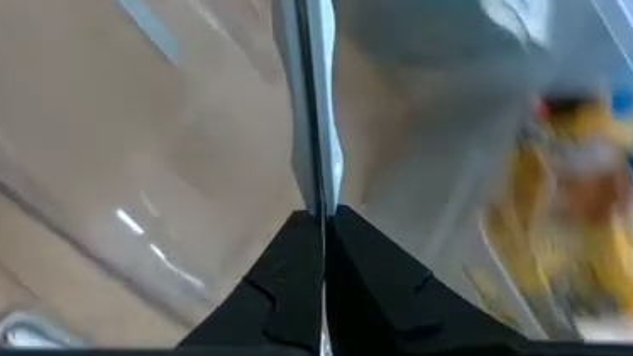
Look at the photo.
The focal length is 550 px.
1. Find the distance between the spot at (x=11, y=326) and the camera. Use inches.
8.0 in
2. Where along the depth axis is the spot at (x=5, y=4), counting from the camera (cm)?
19.6 cm
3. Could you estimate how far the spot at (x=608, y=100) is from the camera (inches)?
9.7 in
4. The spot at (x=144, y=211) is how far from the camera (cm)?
23.3 cm
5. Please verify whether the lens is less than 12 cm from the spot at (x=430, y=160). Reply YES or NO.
NO
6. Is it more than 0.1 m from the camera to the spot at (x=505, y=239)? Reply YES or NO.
YES
